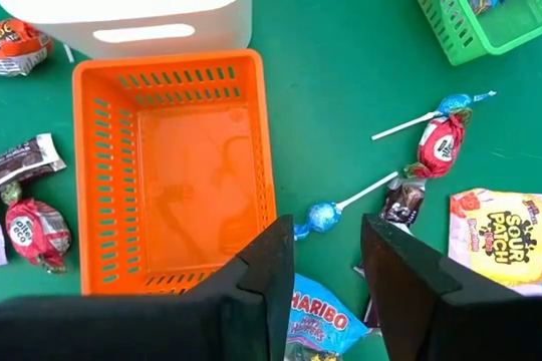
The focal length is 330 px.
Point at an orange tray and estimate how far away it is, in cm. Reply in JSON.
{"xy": [171, 159], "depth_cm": 24.6}
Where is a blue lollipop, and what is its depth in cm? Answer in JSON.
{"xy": [324, 217], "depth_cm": 23.4}
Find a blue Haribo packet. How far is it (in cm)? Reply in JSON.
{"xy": [320, 323], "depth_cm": 22.8}
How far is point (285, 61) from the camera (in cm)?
25.9
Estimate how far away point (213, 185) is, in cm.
24.6
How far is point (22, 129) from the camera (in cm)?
24.5
